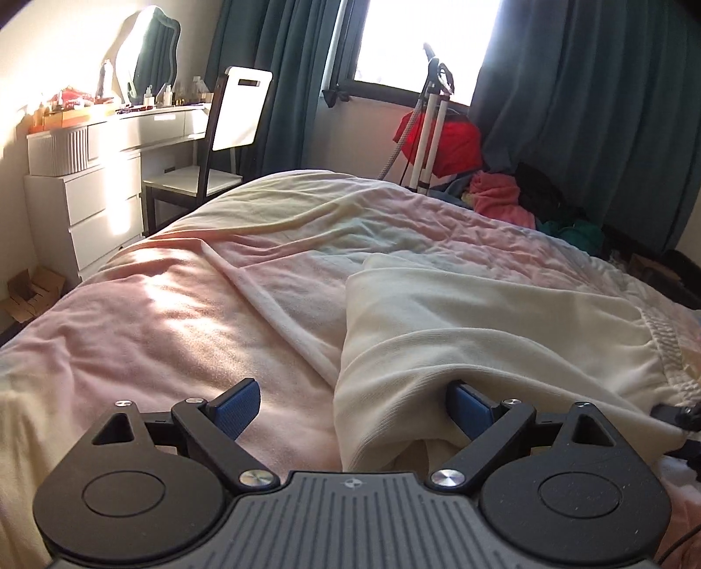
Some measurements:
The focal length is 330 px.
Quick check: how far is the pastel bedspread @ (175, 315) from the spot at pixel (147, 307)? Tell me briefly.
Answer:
approx 3.1 cm
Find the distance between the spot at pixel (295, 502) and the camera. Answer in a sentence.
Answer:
I'd say 5.3 cm.
